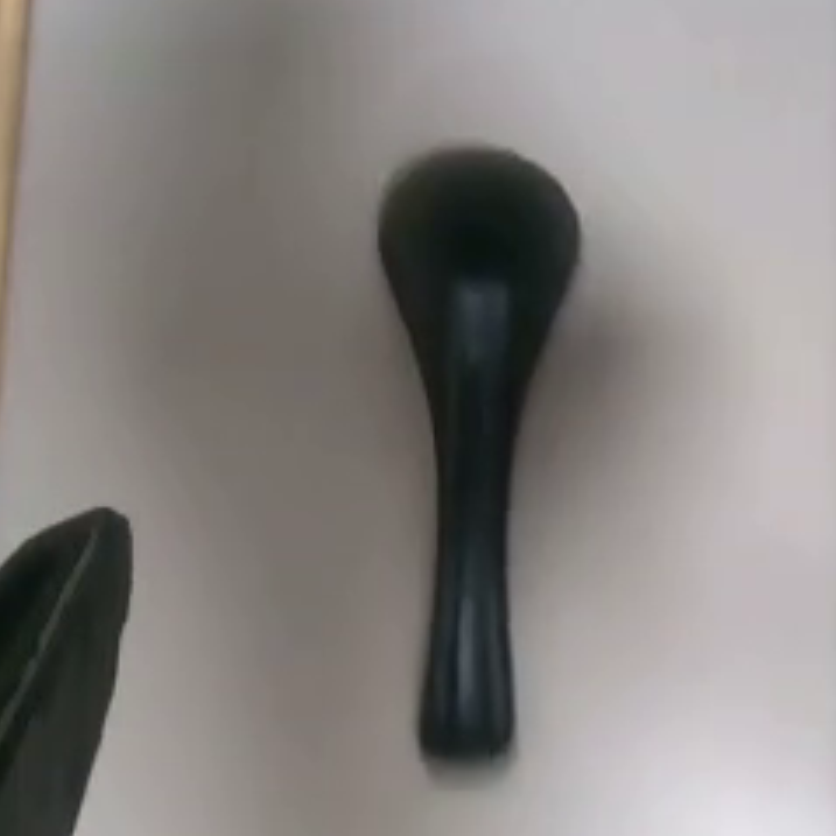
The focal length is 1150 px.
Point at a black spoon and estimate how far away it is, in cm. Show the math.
Pixel: (477, 215)
Opposite edges: (479, 148), (479, 760)
Size in the image = 760 - 148 = 612 px
Physical size ≈ 15.0 cm
Depth = focal length × physical size / size in the image = 1150 × 15.0 / 612 = 28.2 cm
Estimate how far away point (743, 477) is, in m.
0.277
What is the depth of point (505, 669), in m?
0.281
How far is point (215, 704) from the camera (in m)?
0.281
